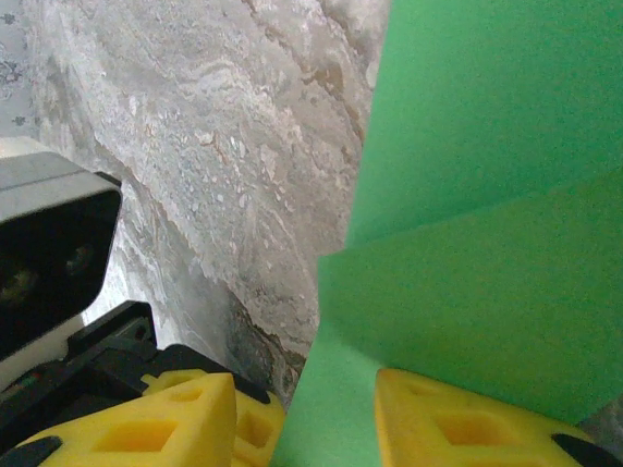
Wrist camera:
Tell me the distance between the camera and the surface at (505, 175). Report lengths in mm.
about 67 millimeters
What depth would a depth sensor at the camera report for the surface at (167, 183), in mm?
about 192 millimeters
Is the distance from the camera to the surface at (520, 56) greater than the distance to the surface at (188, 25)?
nope
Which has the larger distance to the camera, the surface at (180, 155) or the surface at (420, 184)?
the surface at (180, 155)
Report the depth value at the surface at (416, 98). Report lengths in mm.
about 78 millimeters
